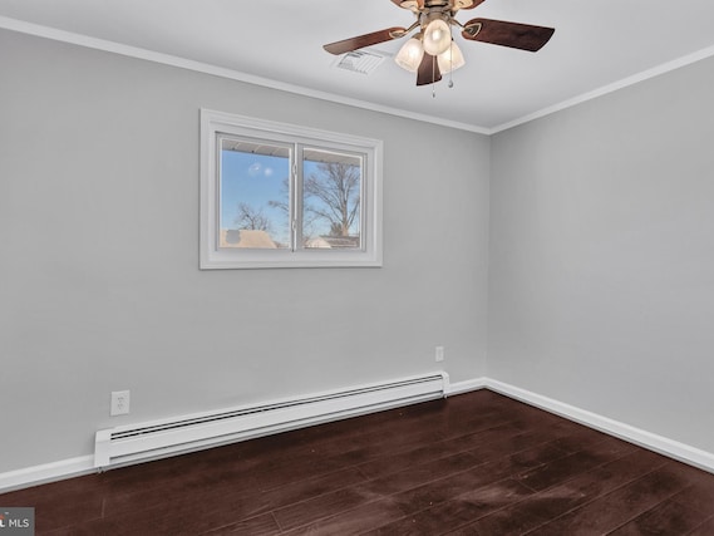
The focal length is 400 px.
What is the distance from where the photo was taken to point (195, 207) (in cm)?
249

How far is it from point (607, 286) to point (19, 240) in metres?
3.60

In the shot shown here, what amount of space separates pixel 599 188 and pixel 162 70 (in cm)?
300

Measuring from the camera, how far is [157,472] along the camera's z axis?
2.19 meters

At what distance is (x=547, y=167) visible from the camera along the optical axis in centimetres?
325

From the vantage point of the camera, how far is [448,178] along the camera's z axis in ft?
11.6

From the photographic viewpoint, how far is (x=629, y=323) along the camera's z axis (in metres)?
2.72

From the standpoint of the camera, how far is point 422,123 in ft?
11.1

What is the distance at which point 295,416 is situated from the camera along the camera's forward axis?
2.75 m

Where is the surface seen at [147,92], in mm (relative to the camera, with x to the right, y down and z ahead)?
(-1238, -1037, 2344)

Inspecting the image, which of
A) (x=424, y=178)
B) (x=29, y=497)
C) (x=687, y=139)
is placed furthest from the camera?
(x=424, y=178)

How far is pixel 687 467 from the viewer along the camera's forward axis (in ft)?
7.70

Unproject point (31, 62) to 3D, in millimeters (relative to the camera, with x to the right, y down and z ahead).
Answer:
(-1704, -1079, 2068)

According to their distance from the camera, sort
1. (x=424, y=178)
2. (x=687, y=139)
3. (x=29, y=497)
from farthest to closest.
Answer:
(x=424, y=178), (x=687, y=139), (x=29, y=497)

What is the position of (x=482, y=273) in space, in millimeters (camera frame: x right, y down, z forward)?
(1165, 47, 3758)

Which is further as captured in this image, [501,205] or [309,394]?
[501,205]

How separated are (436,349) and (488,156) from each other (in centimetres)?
185

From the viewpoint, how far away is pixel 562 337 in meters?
3.13

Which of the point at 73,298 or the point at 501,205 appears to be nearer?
the point at 73,298

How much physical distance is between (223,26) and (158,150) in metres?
0.80

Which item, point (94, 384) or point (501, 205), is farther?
point (501, 205)

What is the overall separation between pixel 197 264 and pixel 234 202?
1.66ft

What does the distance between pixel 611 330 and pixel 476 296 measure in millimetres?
1136
